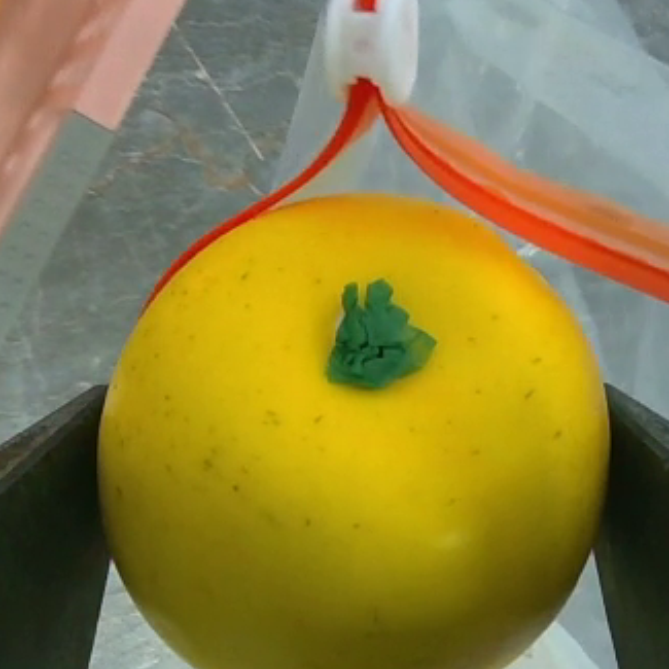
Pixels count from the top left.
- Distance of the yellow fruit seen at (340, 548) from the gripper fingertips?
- 49 mm away.
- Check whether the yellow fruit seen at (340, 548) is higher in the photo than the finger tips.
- No.
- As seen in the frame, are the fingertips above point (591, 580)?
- Yes.
